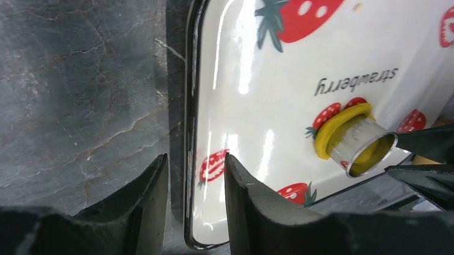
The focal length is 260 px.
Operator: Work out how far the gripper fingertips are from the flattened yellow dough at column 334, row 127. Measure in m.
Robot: 0.174 m
